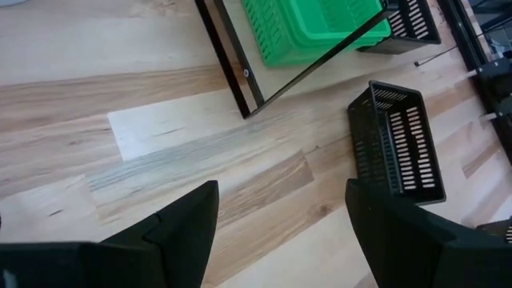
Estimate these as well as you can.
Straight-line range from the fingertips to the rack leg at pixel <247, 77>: one hundred sixty-eight millimetres.
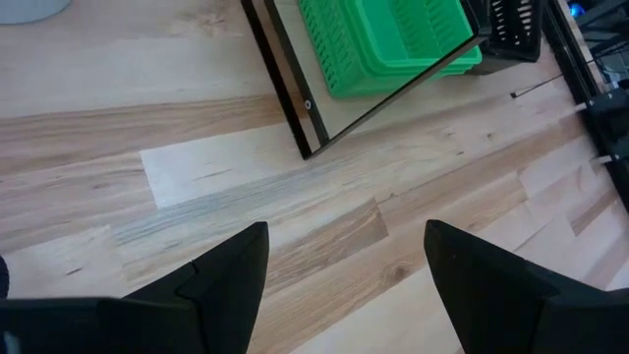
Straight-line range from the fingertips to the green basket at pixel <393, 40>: two hundred forty-five millimetres.
